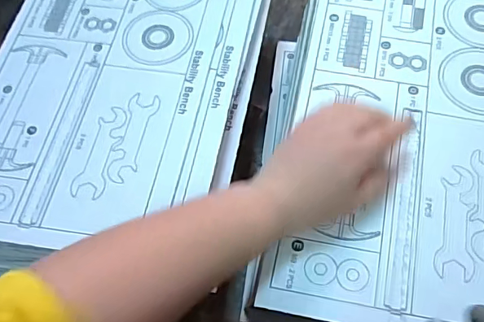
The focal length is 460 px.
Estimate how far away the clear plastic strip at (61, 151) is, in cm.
43.3
